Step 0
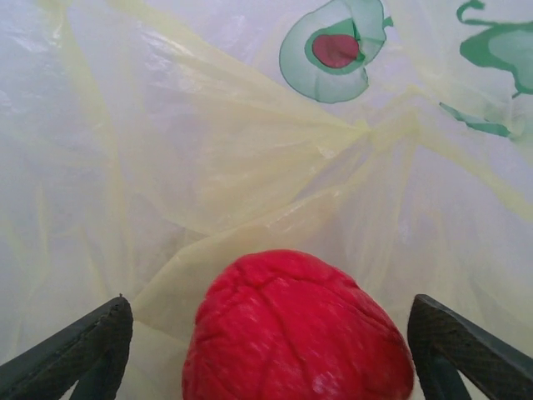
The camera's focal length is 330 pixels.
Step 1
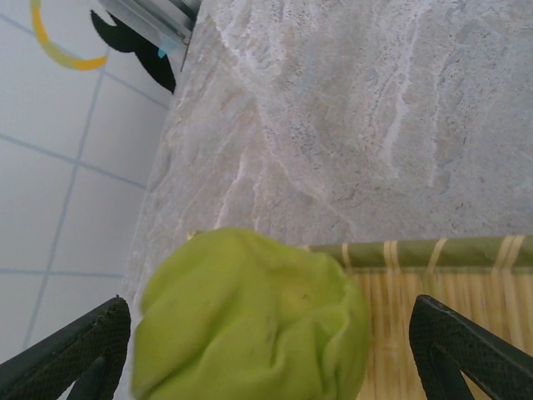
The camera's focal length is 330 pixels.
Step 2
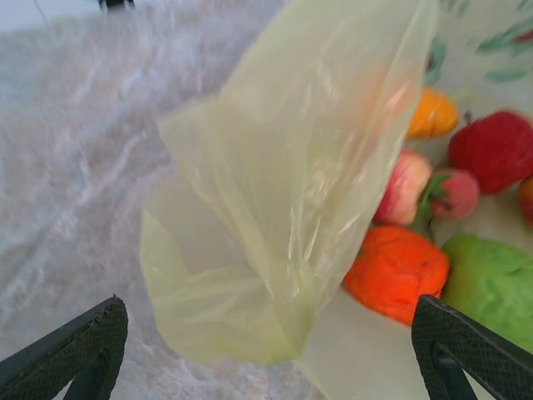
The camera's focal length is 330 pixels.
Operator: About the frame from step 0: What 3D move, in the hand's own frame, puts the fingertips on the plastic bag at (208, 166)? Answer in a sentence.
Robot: That's 35 mm to the left, 3 mm up and 110 mm forward.
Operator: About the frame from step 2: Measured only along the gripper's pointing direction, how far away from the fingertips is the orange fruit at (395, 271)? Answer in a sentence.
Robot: It's 86 mm.
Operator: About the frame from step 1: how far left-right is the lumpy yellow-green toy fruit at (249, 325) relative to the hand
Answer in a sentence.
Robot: I'd say 5 mm to the left.
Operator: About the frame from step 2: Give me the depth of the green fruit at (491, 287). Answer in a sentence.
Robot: Its depth is about 183 mm.
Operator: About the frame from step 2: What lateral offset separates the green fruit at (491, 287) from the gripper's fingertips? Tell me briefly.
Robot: Roughly 127 mm to the right.
